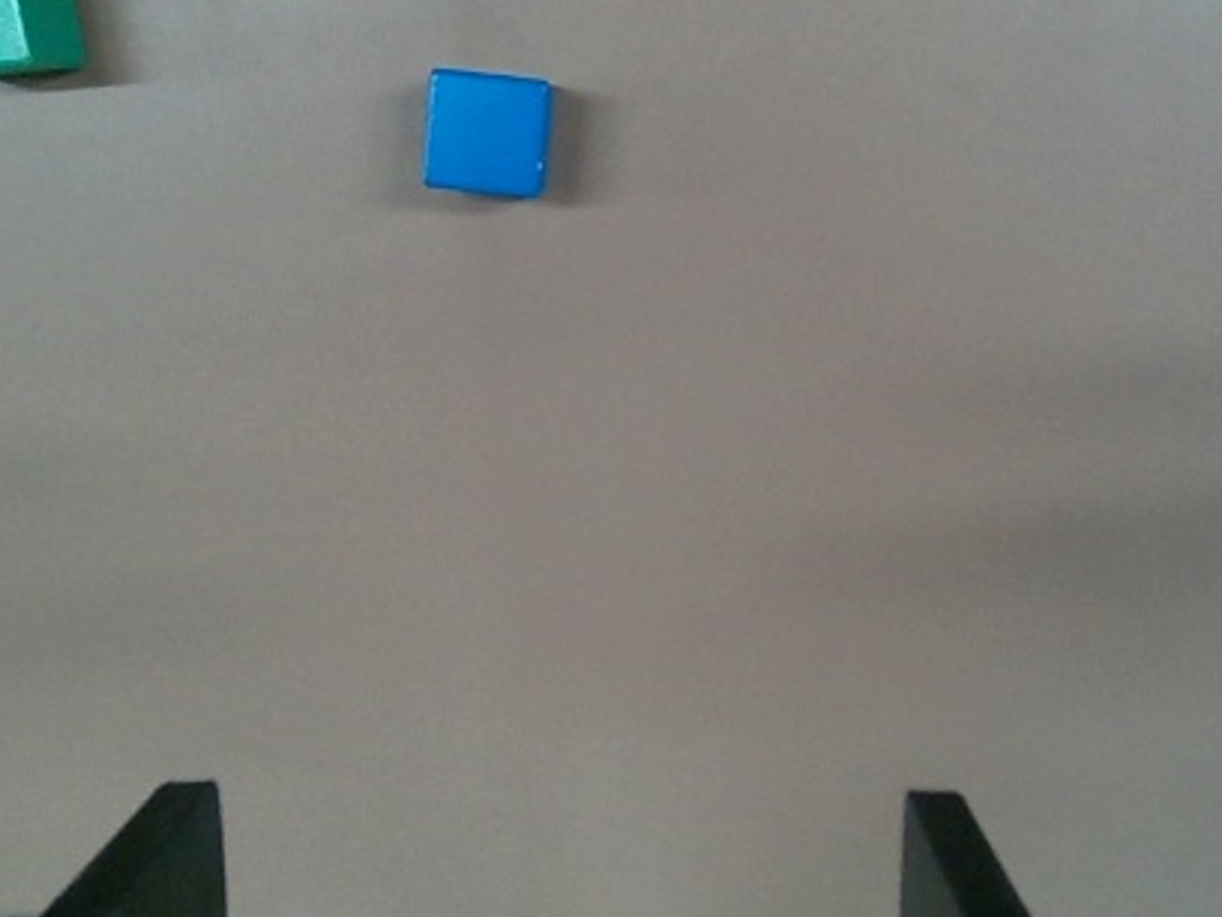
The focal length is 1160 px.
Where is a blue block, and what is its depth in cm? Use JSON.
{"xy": [486, 121], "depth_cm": 48.6}
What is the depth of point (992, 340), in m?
0.557
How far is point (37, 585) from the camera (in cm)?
58.3
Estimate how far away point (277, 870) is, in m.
0.621
